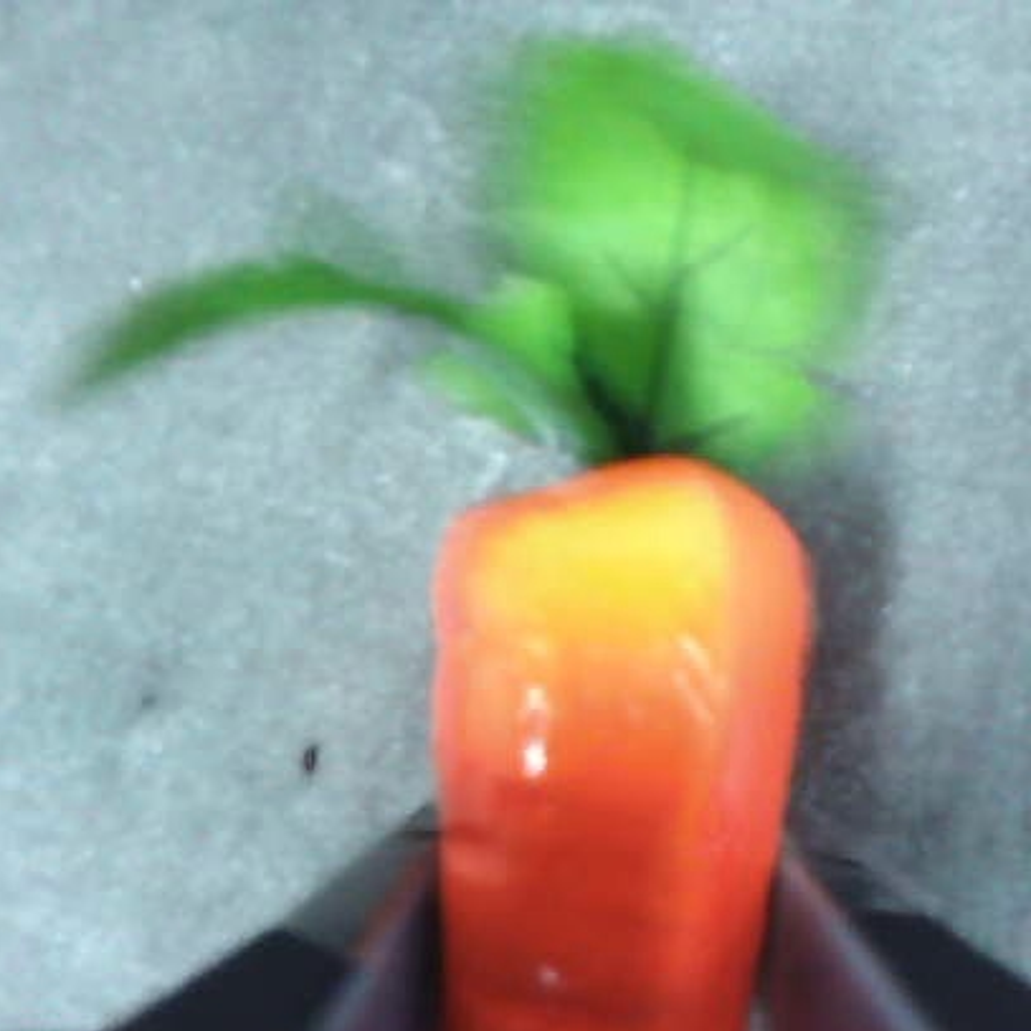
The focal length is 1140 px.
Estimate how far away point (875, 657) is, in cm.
13.7
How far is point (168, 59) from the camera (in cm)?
17.0
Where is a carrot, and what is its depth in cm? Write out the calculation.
Pixel: (624, 609)
Edges: (444, 835), (778, 835)
Size in the image = 778 - 444 = 334 px
Real size ≈ 3.1 cm
Depth = focal length * real size / size in the image = 1140 * 3.1 / 334 = 10.6 cm
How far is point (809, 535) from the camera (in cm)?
14.1
